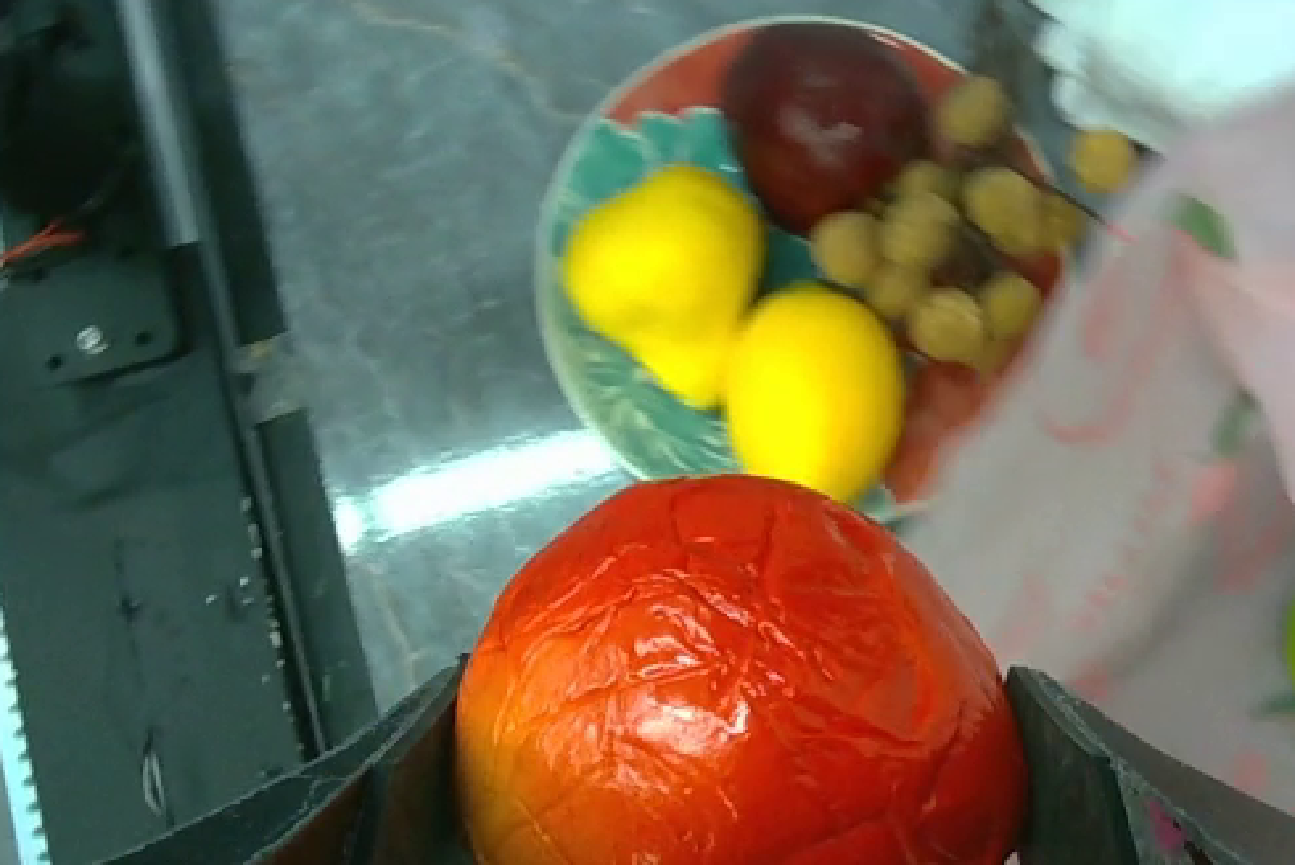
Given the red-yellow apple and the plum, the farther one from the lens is the plum.
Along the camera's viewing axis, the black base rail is 44.9 cm out.
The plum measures 7.2 cm across.
